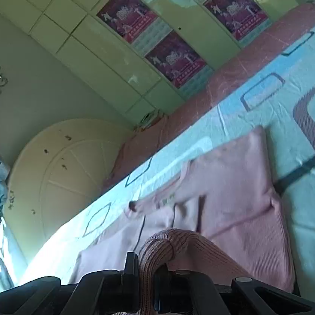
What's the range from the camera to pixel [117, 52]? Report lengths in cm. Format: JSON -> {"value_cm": 239.3}
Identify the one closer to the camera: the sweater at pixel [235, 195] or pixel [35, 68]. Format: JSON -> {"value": "sweater at pixel [235, 195]"}
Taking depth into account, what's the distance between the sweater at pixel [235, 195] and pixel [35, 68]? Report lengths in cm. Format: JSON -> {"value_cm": 224.9}
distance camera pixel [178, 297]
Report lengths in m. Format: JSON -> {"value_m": 0.087}
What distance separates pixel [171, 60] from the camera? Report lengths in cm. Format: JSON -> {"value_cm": 237.7}
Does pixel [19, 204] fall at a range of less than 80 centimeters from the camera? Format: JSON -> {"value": false}
